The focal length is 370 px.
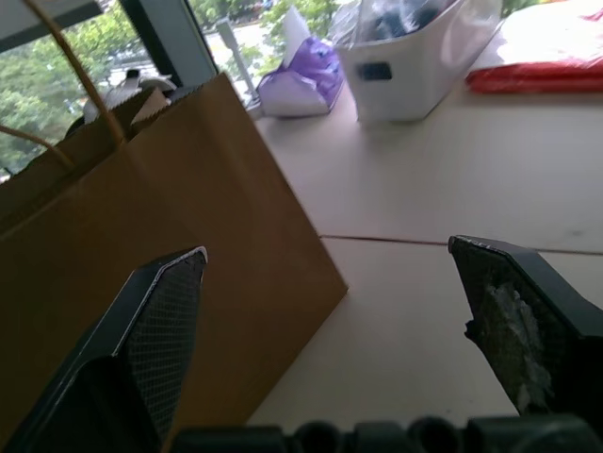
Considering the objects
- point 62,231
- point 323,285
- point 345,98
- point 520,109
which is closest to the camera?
point 62,231

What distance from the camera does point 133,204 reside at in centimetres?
15.1

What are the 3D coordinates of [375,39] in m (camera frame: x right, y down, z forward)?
(0.078, -0.185, 0.364)

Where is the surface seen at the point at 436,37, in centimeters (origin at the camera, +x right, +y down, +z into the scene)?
(13.4, -18.1, 35.2)

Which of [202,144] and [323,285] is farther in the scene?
[323,285]

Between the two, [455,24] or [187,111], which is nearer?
[187,111]

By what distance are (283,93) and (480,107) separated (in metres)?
0.235

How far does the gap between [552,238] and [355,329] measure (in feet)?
0.458

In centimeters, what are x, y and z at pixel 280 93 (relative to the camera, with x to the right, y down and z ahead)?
(-2.1, -17.2, 48.0)

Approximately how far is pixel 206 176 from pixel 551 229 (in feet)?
0.727

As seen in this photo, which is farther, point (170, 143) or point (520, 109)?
point (520, 109)

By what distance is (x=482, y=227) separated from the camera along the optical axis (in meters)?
0.259

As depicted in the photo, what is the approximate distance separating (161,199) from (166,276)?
3.45 inches

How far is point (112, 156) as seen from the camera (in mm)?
142

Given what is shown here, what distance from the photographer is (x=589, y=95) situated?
1.103ft

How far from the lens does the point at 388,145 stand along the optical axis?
0.379 metres

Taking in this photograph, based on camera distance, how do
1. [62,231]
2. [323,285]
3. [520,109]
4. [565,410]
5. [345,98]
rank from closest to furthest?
[565,410] → [62,231] → [323,285] → [520,109] → [345,98]

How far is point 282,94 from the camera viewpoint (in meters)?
0.479

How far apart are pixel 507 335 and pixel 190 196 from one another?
13.5cm

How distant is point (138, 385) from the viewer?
0.207 ft

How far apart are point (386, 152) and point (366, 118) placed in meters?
0.060

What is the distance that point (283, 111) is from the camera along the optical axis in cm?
49.3

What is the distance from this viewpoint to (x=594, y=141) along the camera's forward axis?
29.1 centimetres
